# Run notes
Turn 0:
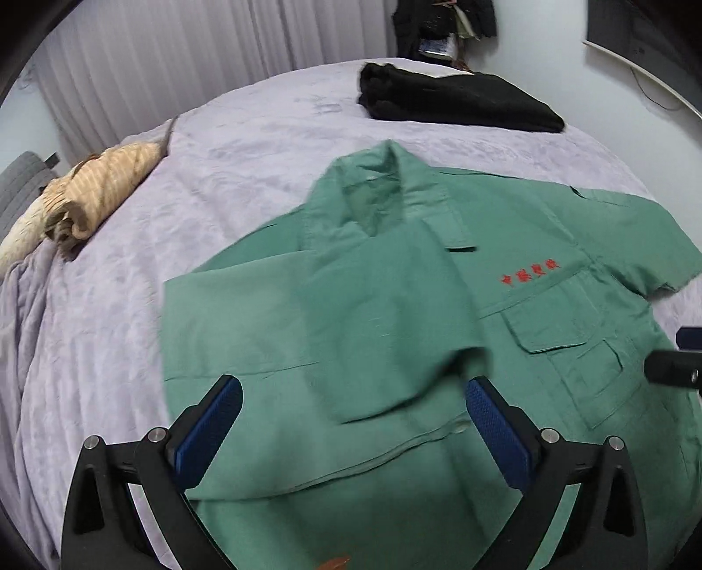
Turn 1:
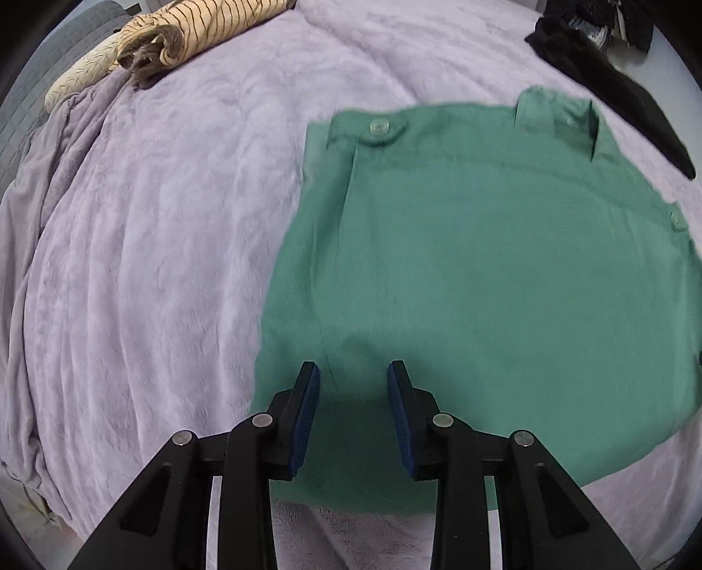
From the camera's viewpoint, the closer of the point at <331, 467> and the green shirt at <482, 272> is the point at <331, 467>.
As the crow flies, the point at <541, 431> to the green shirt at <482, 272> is 10.8 cm.
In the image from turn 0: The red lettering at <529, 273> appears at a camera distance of 21.2 cm.
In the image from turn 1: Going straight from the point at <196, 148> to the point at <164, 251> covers 12.3 cm.
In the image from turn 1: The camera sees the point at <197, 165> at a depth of 20.8 cm.
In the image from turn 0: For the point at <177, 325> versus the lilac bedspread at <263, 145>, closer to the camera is the point at <177, 325>.
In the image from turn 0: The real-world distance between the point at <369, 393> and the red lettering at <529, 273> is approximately 18.0 cm.
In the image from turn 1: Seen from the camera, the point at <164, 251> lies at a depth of 18.4 cm.
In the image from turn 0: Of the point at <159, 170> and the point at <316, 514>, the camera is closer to the point at <316, 514>.
